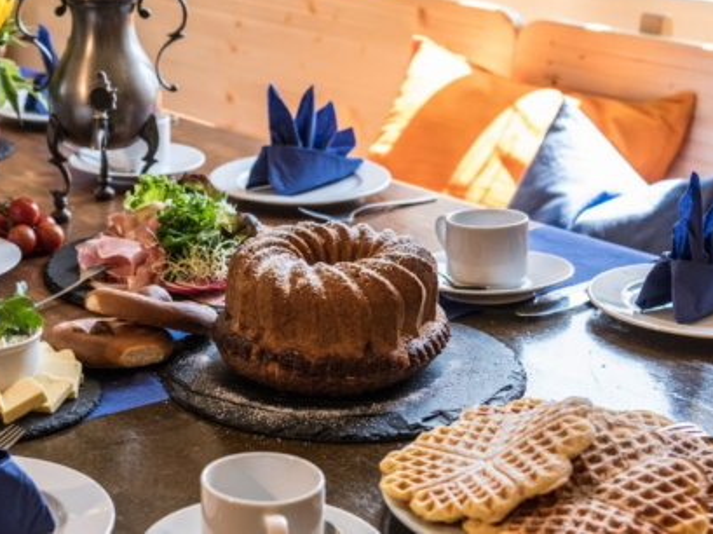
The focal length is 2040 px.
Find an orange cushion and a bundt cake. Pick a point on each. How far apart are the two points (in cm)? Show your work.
Orange cushion: pixel (506, 128), depth ≈ 313.5 cm
Bundt cake: pixel (330, 309), depth ≈ 171.1 cm
Gap in the image plane ≈ 43.3 cm
Depth gap = 313.5 - 171.1 = 142.4 cm
Straight-line distance = √(gap in the image plane² + depth gap²) = √(43.3² + 142.4²) = 148.8 cm
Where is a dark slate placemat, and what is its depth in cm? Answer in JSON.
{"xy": [354, 414], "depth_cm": 169.0}
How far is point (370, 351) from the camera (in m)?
1.72
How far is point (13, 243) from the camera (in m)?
2.13
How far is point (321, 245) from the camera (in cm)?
181.8
